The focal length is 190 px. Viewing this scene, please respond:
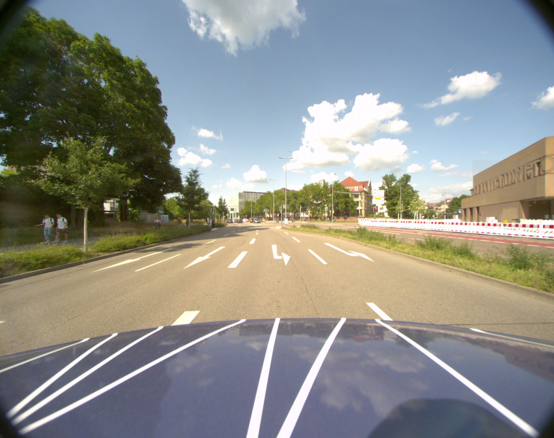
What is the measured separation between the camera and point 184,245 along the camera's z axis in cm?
1332

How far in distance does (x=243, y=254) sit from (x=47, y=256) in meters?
6.84

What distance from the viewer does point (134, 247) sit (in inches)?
423

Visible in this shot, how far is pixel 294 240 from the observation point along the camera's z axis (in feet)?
46.9

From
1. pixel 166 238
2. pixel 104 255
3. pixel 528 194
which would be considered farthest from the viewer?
pixel 528 194

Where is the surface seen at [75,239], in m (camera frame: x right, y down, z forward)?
(-14.61, 1.34, 14.07)

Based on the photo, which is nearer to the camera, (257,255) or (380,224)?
(257,255)

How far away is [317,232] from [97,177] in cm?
1667

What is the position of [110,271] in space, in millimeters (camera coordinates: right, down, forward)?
(-5836, 1751, 6780)

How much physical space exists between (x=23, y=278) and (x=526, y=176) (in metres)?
34.2

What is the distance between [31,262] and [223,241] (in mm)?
9327

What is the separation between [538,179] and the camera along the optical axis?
1594cm

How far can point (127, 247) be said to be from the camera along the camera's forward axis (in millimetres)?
10211

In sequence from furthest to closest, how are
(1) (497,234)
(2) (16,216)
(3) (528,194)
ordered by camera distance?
(2) (16,216)
(3) (528,194)
(1) (497,234)

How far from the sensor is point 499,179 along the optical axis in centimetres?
2197

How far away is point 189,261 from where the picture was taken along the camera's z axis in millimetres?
8022

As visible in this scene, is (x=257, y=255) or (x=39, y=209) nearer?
(x=257, y=255)

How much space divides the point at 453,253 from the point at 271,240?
33.0ft

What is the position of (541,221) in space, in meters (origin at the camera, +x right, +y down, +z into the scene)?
(21.98, -0.01, 16.23)

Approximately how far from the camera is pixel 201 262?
25.6ft

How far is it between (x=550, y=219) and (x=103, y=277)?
3184 centimetres

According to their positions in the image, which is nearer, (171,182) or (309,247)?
(309,247)

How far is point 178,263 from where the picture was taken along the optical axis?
25.7 ft
